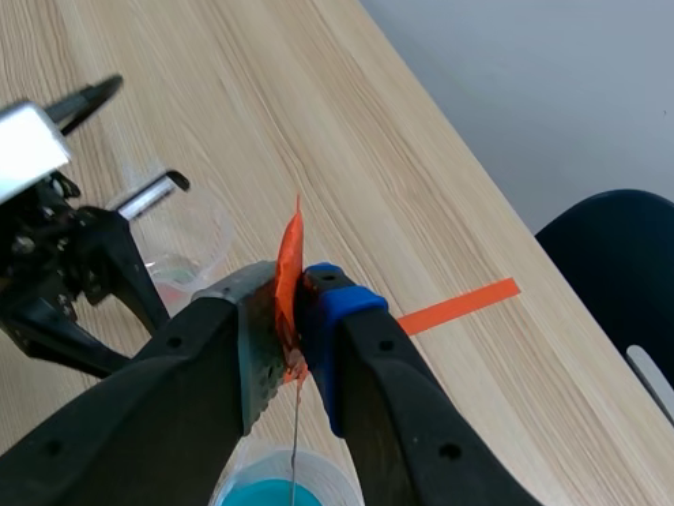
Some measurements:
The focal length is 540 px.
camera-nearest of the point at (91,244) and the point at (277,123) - the point at (91,244)
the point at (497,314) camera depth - 0.529 m
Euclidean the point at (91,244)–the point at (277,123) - 0.381 m
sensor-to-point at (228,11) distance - 0.693 m
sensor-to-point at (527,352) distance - 0.512 m
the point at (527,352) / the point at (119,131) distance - 0.463 m
